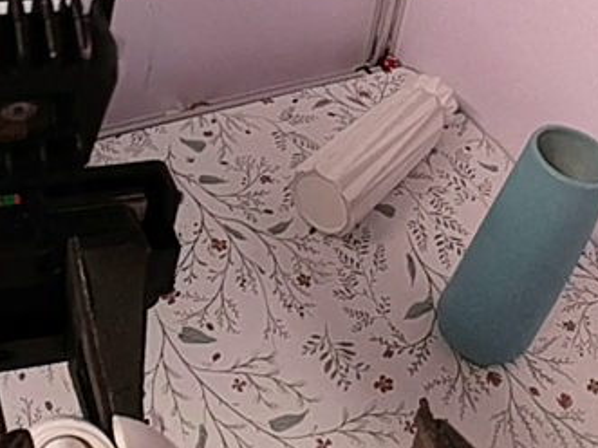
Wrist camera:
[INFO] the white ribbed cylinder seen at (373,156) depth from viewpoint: 603 mm
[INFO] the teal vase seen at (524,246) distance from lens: 444 mm
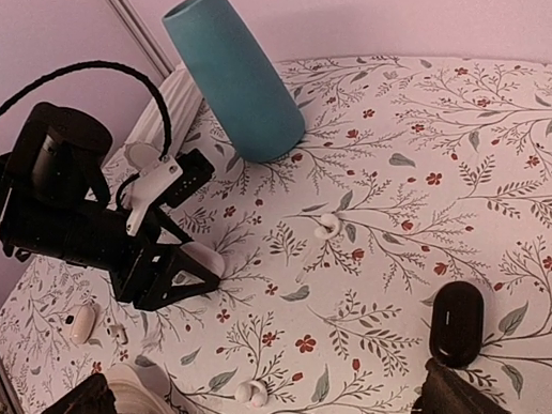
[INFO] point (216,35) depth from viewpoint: 343 mm
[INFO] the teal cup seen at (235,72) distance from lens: 371 mm
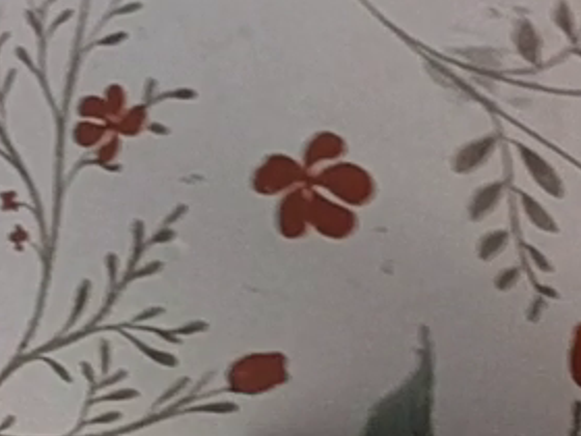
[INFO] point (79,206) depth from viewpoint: 113 mm
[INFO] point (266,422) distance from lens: 105 mm
